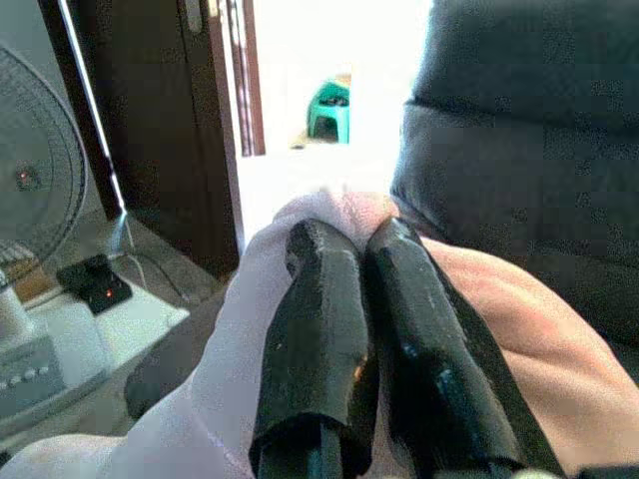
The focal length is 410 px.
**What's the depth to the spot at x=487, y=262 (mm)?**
From where the picture was taken, the spot at x=487, y=262 is about 114 mm away.

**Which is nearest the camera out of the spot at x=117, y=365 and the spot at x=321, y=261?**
Of the spot at x=117, y=365 and the spot at x=321, y=261, the lower depth value goes to the spot at x=321, y=261.

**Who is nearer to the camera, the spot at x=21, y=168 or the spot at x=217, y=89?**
Looking at the spot at x=21, y=168 and the spot at x=217, y=89, what sits nearer the lens is the spot at x=21, y=168.

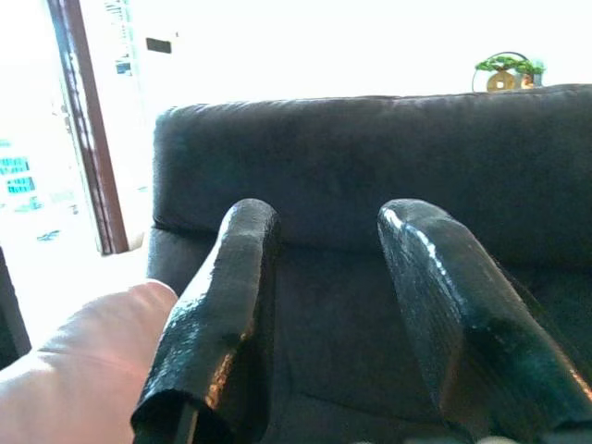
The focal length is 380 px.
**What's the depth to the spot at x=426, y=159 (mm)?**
From where the picture was taken, the spot at x=426, y=159 is about 409 mm away.

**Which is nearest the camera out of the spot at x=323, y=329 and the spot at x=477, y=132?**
Of the spot at x=323, y=329 and the spot at x=477, y=132, the lower depth value goes to the spot at x=477, y=132.

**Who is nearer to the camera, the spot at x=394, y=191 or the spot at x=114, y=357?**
Looking at the spot at x=394, y=191 and the spot at x=114, y=357, what sits nearer the lens is the spot at x=114, y=357.

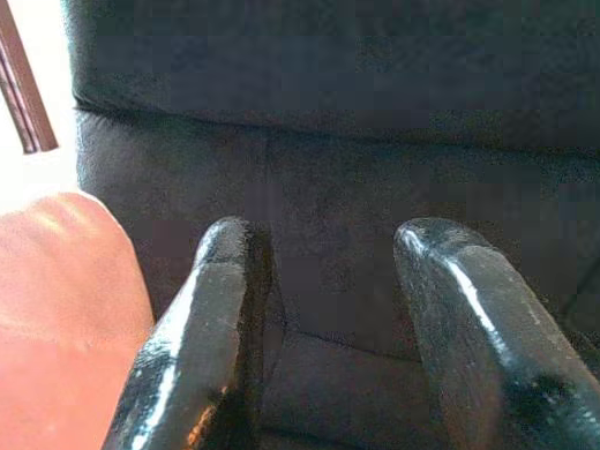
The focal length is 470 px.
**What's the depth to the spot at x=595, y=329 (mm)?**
From where the picture was taken, the spot at x=595, y=329 is about 379 mm away.

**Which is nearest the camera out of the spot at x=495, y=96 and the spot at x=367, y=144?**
Of the spot at x=495, y=96 and the spot at x=367, y=144, the lower depth value goes to the spot at x=495, y=96.

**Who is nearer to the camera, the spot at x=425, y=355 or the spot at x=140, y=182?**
Looking at the spot at x=425, y=355 and the spot at x=140, y=182, what sits nearer the lens is the spot at x=425, y=355.

